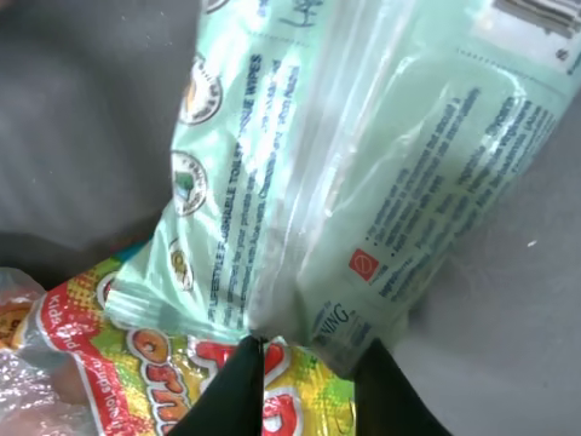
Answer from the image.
How far away from the viewer does the barcode sit? (in m) Just the number. -> 0.059
Quick one: depth of the pale green packet at pixel (377, 182)? (in m) Just the number. -> 0.069
Where in the image can you see a yellow-and-red snack packet? -> (160, 365)
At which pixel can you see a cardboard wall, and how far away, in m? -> not in this picture
Report the depth value at the spot at pixel (323, 58). (in m) Just the number. -> 0.067
